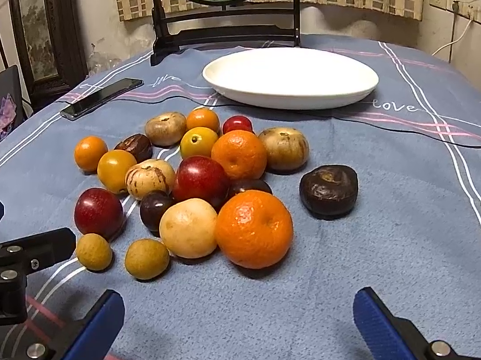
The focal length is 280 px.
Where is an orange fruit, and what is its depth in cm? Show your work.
Pixel: (254, 224)
Endpoints: (218, 216), (291, 243)
Size in the image = √((291 − 218)² + (243 − 216)²) = 78 px
Real size ≈ 4.4 cm
Depth = focal length × real size / size in the image = 280 × 4.4 / 78 = 15.8 cm
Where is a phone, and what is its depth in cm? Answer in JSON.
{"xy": [90, 103], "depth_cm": 41.2}
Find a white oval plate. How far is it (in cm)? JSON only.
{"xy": [284, 79], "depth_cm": 39.3}
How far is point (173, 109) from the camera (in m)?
0.348
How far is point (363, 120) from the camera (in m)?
0.292
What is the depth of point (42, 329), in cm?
12.8
